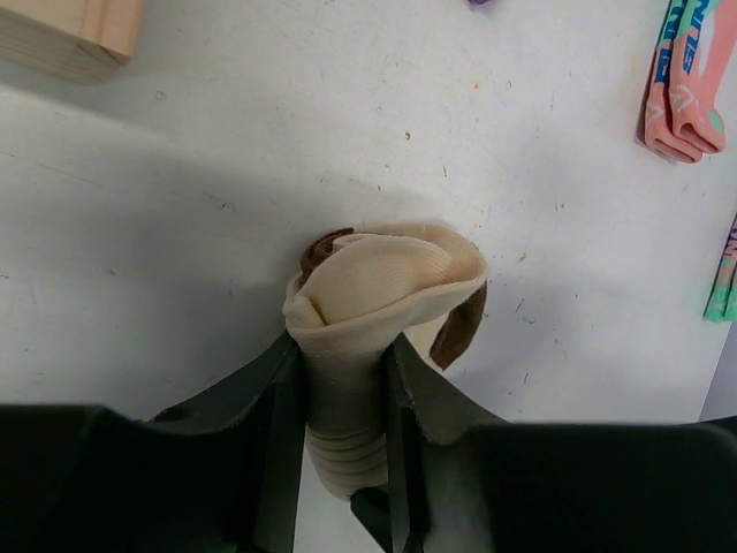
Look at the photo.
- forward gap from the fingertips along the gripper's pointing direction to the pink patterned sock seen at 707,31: 0.209 meters
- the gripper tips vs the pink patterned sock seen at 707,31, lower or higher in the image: lower
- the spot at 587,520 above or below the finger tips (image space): below
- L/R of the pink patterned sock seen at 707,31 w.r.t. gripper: right
